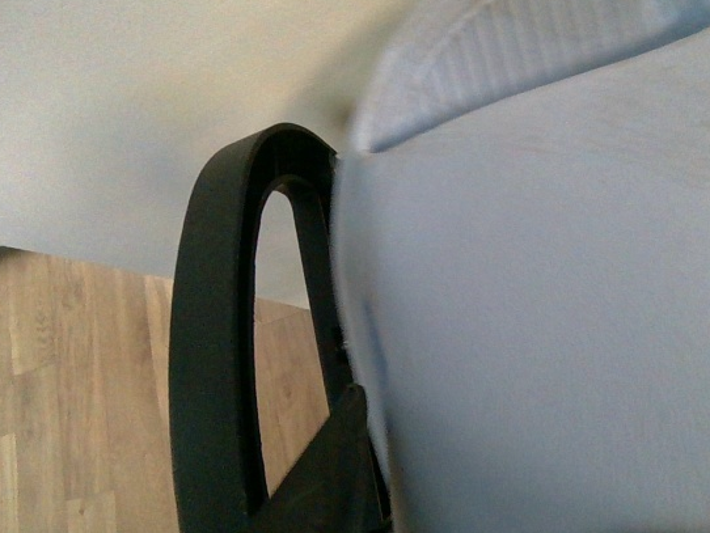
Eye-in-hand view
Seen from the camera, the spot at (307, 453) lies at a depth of 2.9 inches.
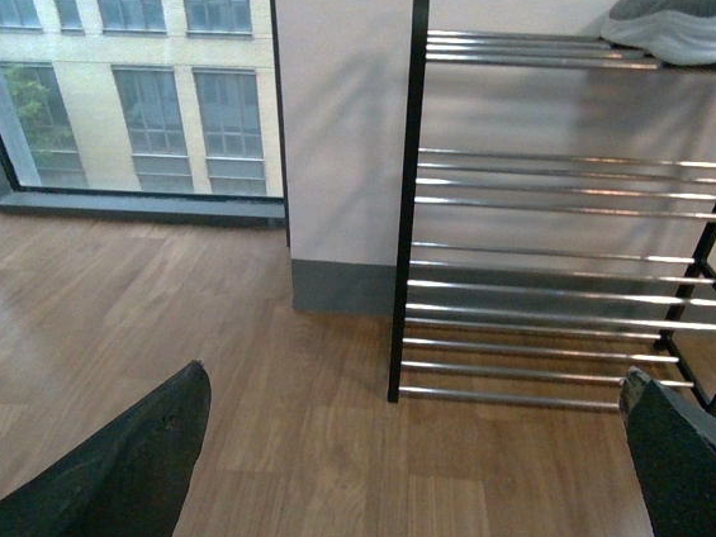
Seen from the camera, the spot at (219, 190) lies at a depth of 56.3 inches.
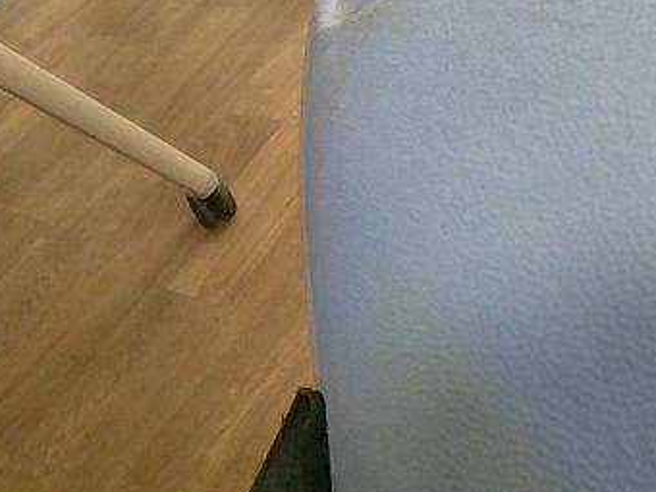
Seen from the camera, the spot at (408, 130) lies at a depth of 2.7 inches.
